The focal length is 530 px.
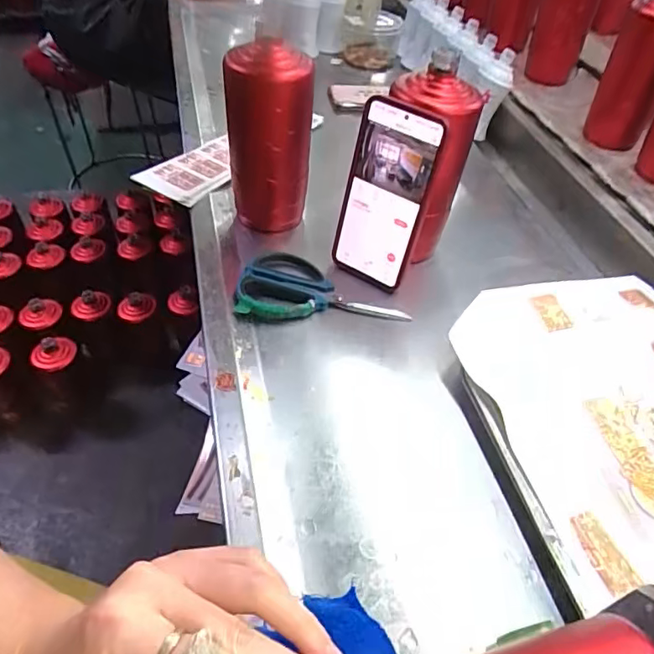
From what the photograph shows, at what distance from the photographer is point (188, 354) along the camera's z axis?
0.779m

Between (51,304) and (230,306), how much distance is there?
728 mm

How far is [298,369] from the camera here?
0.462 m

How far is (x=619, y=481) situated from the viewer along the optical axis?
0.396 metres

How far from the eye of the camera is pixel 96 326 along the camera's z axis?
1166 mm

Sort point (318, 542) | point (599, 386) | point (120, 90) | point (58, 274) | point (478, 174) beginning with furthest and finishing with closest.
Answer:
point (120, 90) → point (58, 274) → point (478, 174) → point (599, 386) → point (318, 542)

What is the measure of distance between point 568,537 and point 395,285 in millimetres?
272

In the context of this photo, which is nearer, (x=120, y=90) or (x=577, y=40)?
(x=577, y=40)

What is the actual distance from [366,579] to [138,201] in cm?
127.3

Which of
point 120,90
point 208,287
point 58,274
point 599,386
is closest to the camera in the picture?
point 599,386

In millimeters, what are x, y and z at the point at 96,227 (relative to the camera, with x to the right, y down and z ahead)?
(-551, -237, 1289)

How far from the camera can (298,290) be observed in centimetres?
51.4

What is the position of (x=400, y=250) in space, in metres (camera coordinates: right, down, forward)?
(0.071, -0.073, 0.508)

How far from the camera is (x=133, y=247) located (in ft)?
4.056

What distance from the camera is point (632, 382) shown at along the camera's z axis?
1.515 ft

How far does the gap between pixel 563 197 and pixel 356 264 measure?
35.3 cm

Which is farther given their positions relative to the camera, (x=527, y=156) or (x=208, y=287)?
(x=527, y=156)

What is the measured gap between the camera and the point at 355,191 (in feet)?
1.679

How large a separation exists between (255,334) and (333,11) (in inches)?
30.49

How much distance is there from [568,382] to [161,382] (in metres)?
0.919

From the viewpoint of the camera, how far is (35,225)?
1.272 meters

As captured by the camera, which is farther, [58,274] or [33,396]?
[58,274]

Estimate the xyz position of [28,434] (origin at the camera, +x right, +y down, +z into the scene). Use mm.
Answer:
(-585, 212, 1044)
